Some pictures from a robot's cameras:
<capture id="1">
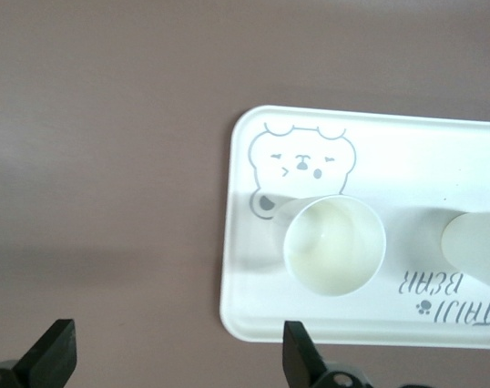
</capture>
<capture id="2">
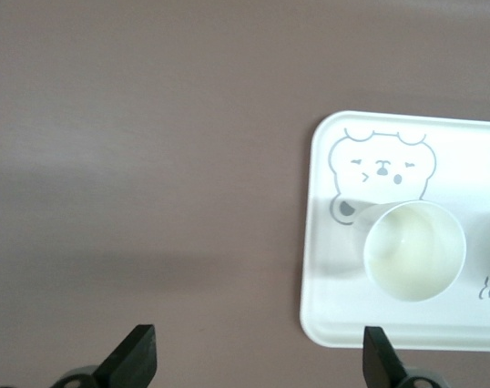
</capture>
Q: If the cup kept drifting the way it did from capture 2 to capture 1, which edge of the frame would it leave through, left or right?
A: Left.
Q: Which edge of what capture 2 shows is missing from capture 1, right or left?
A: Left.
